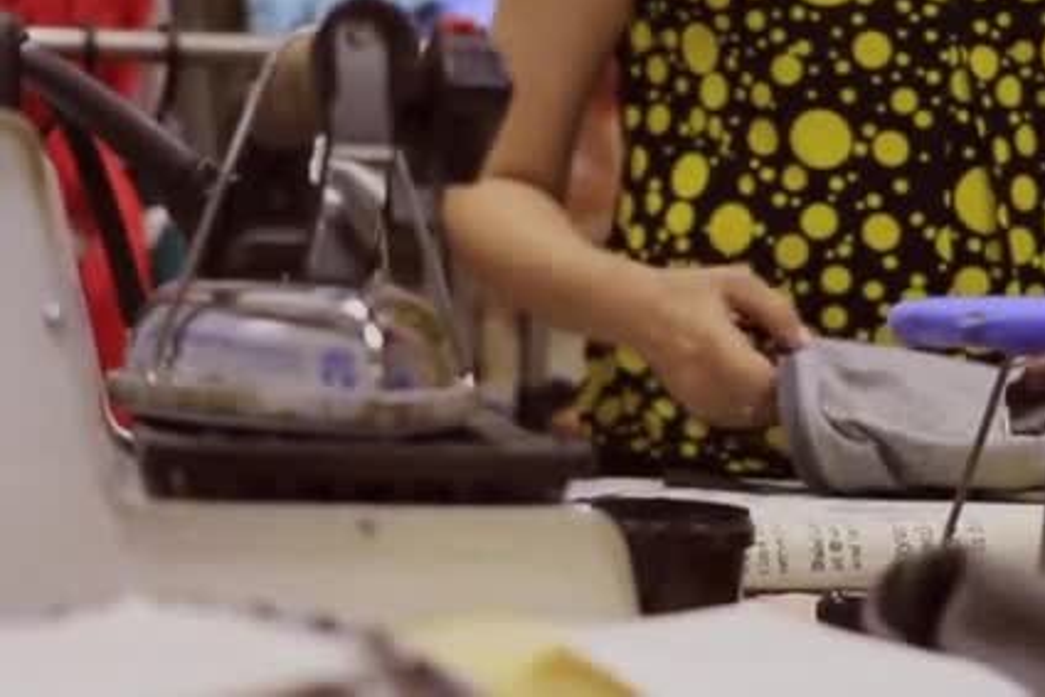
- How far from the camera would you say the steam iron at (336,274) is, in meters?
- 1.898 m
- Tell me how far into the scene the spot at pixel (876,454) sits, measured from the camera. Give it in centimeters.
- 269.2 cm
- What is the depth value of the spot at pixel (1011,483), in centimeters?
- 267.6 cm
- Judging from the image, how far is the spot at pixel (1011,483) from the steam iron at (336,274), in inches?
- 35.2 in
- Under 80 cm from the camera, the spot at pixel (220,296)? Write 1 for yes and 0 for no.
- 0
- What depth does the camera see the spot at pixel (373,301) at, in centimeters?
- 185.6 cm
